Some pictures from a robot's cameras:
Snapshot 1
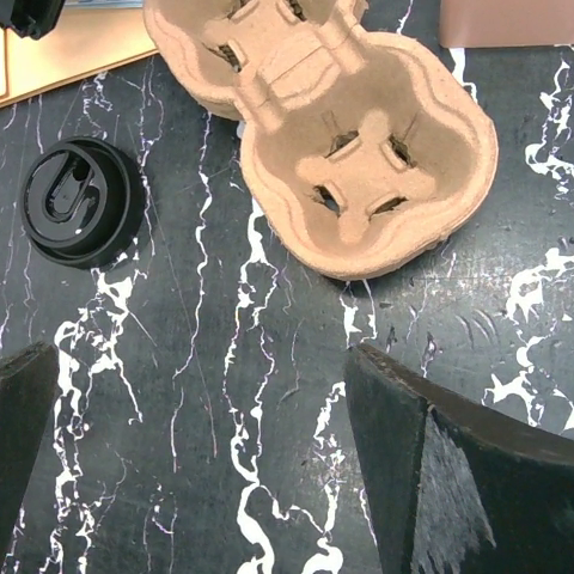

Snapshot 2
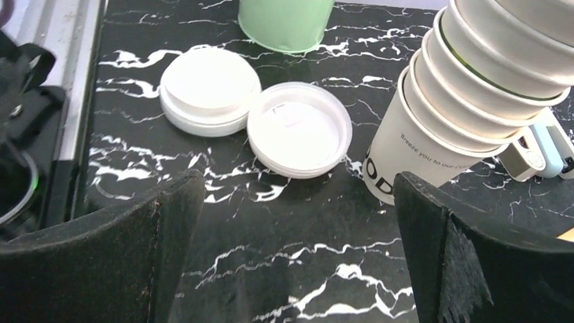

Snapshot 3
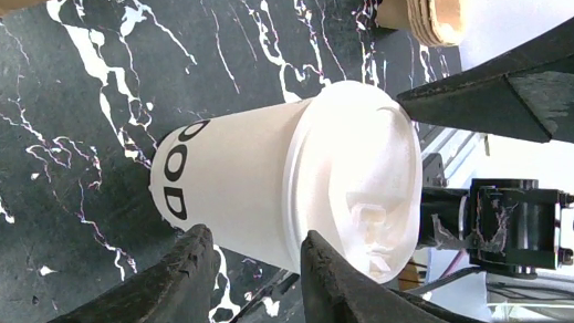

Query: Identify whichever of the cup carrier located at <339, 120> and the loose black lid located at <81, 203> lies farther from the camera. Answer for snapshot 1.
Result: It's the loose black lid.
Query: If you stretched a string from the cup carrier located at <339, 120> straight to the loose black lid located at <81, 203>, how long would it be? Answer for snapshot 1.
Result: Just about 17.0 centimeters.
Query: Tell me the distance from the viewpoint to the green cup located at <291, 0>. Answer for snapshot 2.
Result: Around 34.5 centimeters.
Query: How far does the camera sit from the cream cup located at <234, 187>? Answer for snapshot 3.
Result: It's roughly 20.2 centimeters from the lens.
